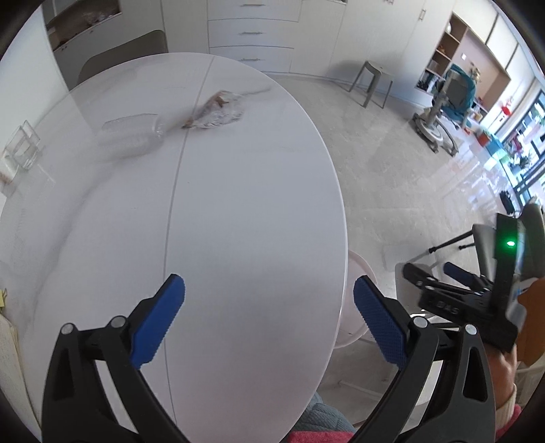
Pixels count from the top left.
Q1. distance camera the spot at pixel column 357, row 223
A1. About 44.5 inches.

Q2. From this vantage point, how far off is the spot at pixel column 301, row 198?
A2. About 11.3 inches.

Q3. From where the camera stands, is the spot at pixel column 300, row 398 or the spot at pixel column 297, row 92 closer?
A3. The spot at pixel column 300, row 398.

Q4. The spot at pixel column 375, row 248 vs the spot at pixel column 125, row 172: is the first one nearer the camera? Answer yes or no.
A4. No.

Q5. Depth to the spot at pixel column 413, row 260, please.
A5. About 42.0 inches.

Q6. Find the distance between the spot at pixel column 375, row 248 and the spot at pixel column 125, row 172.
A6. About 46.5 inches.

